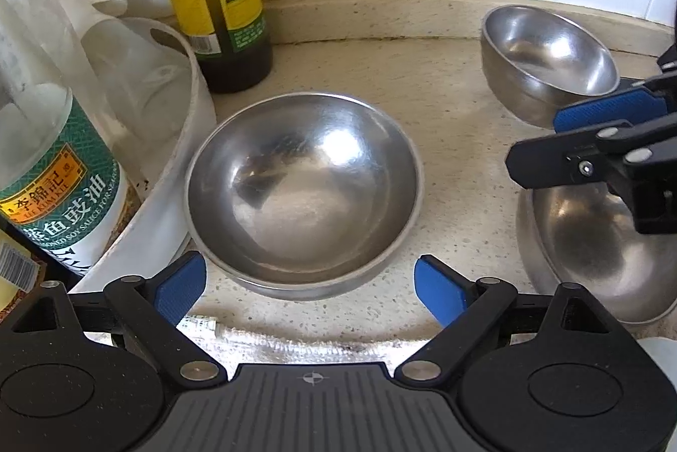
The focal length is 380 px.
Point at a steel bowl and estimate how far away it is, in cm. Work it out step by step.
Pixel: (304, 190)
Edge pixels: (185, 196), (422, 196)
Size in pixels = 422 - 185 = 237 px
Real size: about 10.7 cm
Depth = focal length * real size / size in pixels = 380 * 10.7 / 237 = 17.2 cm
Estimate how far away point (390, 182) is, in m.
0.175
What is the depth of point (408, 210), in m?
0.157
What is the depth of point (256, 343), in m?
0.164
